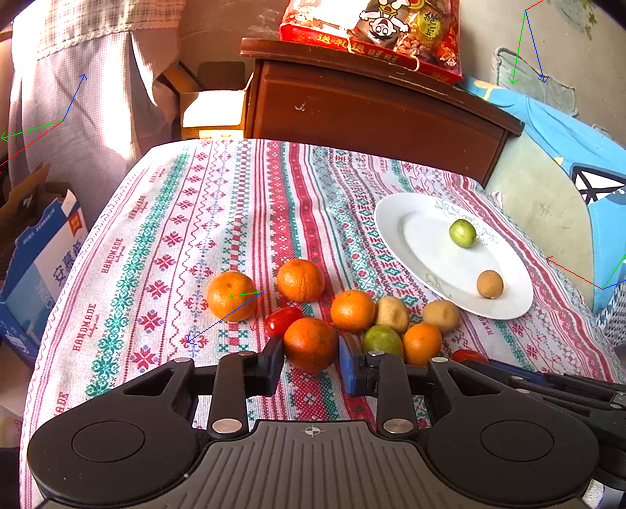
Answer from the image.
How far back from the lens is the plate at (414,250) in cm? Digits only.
28.1

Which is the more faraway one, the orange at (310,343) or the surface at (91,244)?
surface at (91,244)

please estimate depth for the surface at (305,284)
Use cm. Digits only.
19.8

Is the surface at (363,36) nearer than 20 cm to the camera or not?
no

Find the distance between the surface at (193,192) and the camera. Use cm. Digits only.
29.4

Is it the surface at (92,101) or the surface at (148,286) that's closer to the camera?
surface at (148,286)

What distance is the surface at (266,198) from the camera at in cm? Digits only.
30.6

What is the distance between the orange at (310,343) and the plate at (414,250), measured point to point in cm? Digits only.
18.2

